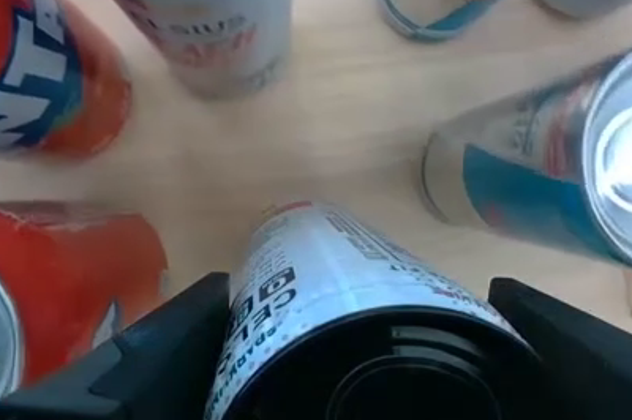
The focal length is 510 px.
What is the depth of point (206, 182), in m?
0.23
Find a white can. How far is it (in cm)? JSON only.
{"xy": [348, 316], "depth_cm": 7.6}
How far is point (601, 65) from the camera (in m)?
0.12
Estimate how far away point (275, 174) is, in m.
0.23
